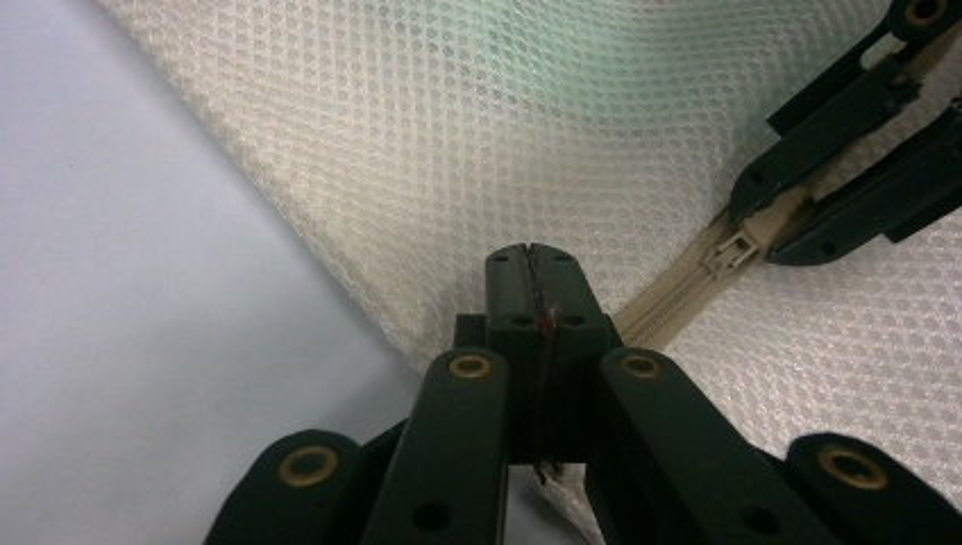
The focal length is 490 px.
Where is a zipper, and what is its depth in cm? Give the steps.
Pixel: (729, 244)
Opposite edges: (693, 242), (731, 284)
Apparent span = sqrt((731 - 693)**2 + (284 - 242)**2) = 57 px
True span ~ 1.2 cm
Distance from the camera = focal length * true span / apparent span = 490 * 1.2 / 57 = 10.3 cm
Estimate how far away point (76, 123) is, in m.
0.125
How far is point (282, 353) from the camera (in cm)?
10.8
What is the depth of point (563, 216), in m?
0.114
